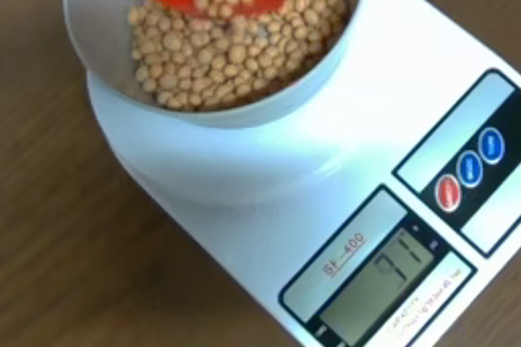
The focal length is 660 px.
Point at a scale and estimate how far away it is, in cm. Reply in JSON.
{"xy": [365, 203], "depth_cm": 28.6}
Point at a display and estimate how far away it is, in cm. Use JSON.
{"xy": [384, 281], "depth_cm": 28.0}
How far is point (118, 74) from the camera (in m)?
0.262
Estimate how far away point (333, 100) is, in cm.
28.6
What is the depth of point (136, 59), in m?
0.280
